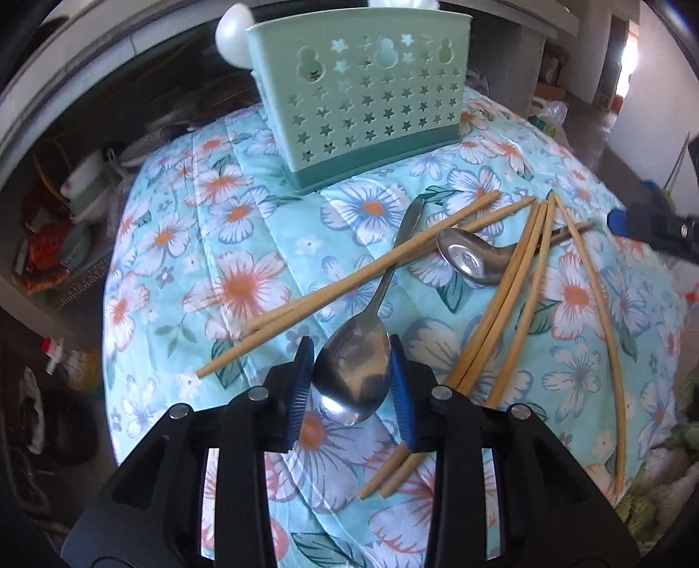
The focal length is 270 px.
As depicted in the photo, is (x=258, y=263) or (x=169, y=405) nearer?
(x=169, y=405)

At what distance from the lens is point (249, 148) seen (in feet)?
0.83

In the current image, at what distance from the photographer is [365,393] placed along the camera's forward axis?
0.10 metres

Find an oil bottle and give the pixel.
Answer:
(83, 370)

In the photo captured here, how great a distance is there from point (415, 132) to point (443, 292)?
157 mm

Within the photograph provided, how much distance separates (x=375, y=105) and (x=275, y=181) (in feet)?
0.35

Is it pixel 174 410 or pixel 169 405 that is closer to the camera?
pixel 174 410

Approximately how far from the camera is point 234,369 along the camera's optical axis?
0.13 m

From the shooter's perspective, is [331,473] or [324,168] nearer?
[331,473]

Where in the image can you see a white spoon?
[233,32]

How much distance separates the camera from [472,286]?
14.6cm

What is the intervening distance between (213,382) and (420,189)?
19.0cm

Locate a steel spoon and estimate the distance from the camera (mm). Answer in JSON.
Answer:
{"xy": [354, 375], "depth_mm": 104}

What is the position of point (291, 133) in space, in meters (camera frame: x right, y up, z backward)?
(-0.043, 0.104, -0.169)

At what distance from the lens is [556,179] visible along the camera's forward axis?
0.21 meters

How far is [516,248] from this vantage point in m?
0.15

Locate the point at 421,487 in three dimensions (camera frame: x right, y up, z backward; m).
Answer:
(0.031, -0.092, -0.088)

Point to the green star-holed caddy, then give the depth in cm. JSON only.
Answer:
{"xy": [371, 96], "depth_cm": 17.1}

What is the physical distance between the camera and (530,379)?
11.4cm

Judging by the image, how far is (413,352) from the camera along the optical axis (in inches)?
5.15

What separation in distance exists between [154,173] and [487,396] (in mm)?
393

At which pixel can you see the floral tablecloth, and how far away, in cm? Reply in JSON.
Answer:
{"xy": [245, 244], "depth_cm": 17.7}
